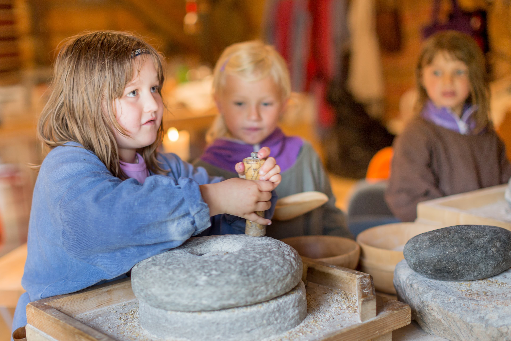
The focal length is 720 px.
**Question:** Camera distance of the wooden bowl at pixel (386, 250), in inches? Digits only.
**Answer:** 67.6

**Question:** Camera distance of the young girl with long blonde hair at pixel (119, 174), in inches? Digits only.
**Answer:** 63.6

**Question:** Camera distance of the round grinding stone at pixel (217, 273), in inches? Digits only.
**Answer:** 51.8

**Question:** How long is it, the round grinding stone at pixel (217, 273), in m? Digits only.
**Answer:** 0.320

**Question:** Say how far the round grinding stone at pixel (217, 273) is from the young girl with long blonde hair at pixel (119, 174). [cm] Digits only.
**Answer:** 42.4

